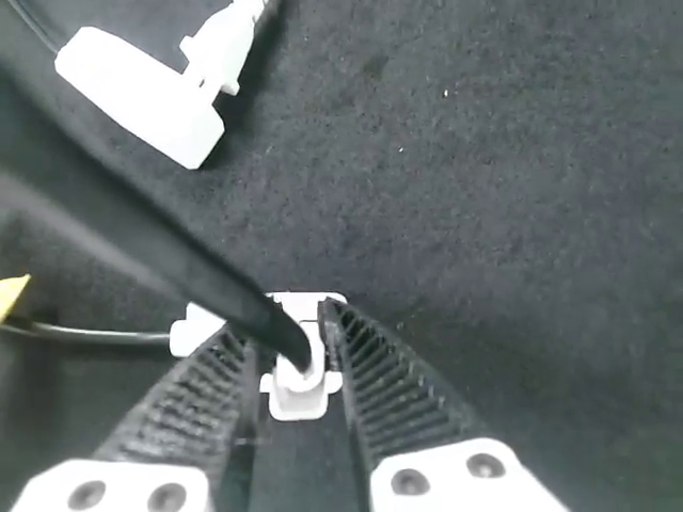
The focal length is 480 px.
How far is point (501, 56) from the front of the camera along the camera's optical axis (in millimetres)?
166

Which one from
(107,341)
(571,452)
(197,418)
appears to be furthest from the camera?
(107,341)

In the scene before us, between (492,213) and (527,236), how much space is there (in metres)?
0.013

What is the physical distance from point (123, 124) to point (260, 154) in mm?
47

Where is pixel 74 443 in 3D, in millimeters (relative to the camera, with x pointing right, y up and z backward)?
(-92, -68, -170)

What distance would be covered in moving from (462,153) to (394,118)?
2.6 centimetres

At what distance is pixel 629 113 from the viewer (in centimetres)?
15.9

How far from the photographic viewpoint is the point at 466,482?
7.4cm

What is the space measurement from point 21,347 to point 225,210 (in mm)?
90

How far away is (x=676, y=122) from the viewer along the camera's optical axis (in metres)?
0.157

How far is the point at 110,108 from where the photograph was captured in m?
0.162

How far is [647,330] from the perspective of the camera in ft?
0.494

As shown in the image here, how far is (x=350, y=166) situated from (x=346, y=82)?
0.101 feet

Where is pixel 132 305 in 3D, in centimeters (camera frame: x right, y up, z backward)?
(-7.2, -2.0, -17.3)

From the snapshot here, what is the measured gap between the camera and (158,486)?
0.237 feet

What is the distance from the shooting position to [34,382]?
17.5 cm

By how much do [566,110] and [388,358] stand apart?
11.1 centimetres

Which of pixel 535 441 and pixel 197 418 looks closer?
pixel 197 418

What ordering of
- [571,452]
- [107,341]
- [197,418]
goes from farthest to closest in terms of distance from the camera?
1. [107,341]
2. [571,452]
3. [197,418]

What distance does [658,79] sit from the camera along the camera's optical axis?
159mm

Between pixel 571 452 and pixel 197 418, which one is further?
pixel 571 452

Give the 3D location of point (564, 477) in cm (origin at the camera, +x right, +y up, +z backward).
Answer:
(7.0, -7.0, -14.9)
